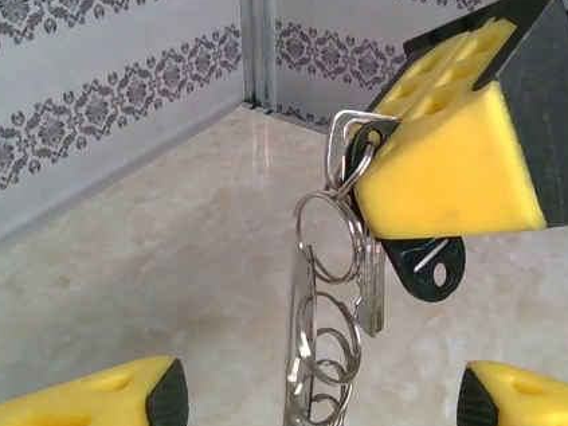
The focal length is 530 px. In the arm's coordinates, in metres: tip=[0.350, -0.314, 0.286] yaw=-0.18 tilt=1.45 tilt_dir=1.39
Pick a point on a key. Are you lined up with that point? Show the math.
Key: pixel (426, 266)
Going straight down, the gripper lands: below the picture
Error right in the picture ≈ 0.026 m
Error up in the picture ≈ 0.040 m
Picture right, in the arm's axes = (cos(yaw), sin(yaw)) = (cos(-0.18), sin(-0.18)) = (0.984, -0.179)
Picture up, in the arm's axes = (-sin(yaw), cos(yaw)) = (0.179, 0.984)
Move = error right × picture right + error up × picture up = 0.026 × (0.984, -0.179) + 0.040 × (0.179, 0.984) = (0.033, 0.035) m
New position = tip + move = (0.350, -0.314) + (0.033, 0.035) = (0.383, -0.279) m
Length of the move = √(0.033² + 0.035²) = 0.048 m
Lined up (within 0.02 m)? 0.048 ≥ 0.02, so no
